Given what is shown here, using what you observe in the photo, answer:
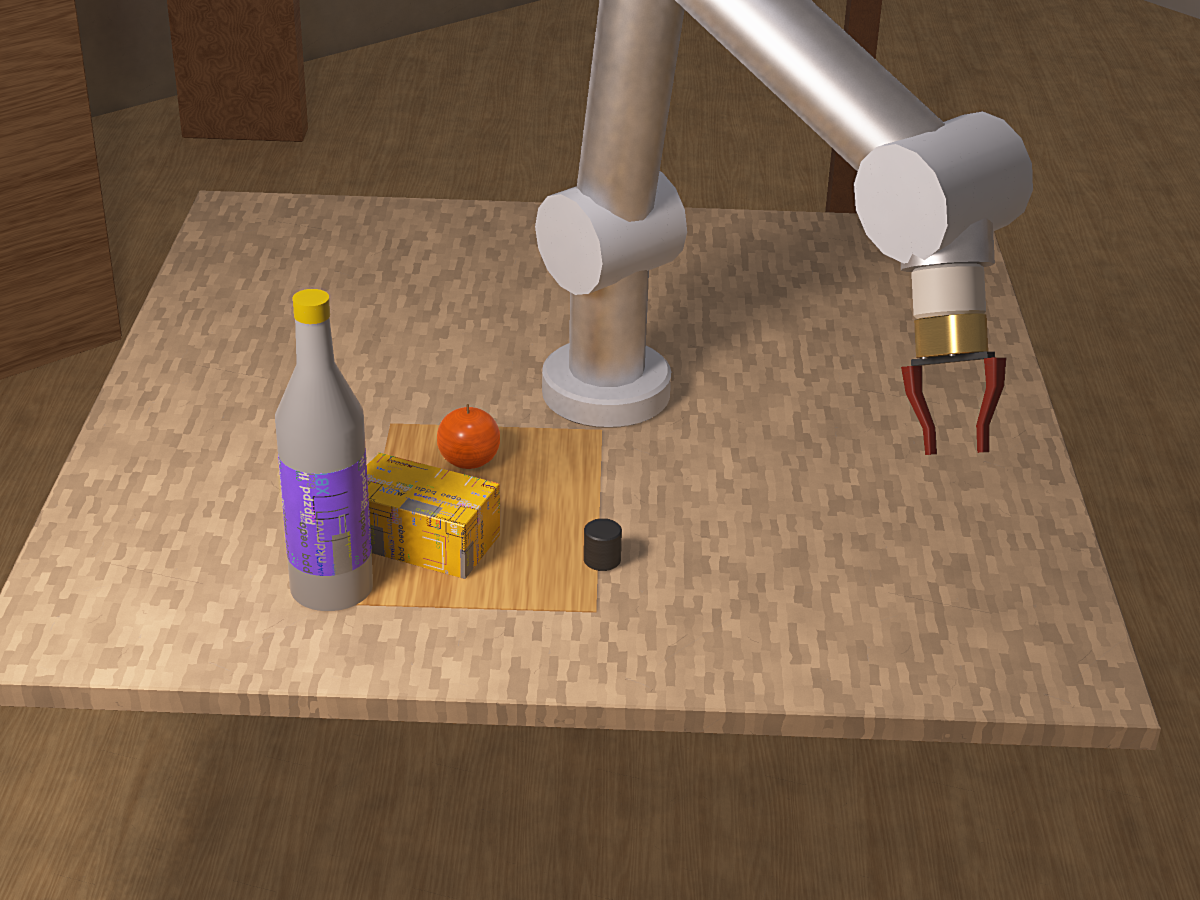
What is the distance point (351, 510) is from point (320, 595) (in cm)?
9.3

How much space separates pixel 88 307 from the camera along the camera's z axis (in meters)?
3.341

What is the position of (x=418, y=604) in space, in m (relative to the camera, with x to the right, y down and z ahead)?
(-0.165, 0.140, 1.653)

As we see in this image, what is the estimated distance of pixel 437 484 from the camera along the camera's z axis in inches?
67.17

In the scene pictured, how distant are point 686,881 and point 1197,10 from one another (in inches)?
140.25

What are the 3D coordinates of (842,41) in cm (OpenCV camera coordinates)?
(21.1, -35.5, 158.0)

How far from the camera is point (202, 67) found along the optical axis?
409.2 centimetres

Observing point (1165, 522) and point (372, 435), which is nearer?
point (372, 435)

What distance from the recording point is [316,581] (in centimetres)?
162.4

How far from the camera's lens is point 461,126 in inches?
168.66

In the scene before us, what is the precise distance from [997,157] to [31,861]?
1.525 metres

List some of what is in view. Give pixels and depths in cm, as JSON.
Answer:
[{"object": "cylinder", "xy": [602, 544], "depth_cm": 168.3}]

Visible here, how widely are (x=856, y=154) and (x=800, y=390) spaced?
44.7cm

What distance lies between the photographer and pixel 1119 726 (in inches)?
60.76

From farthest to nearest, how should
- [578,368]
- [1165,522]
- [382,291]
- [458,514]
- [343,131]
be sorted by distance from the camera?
[343,131], [1165,522], [382,291], [578,368], [458,514]

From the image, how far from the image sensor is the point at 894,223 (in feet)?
5.140

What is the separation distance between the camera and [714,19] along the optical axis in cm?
160.6
